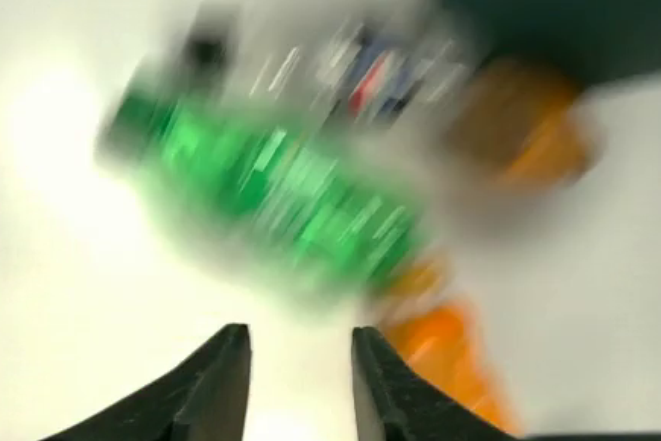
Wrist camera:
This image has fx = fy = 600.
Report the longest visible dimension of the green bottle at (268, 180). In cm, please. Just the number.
16.3

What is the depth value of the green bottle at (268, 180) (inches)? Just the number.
10.7

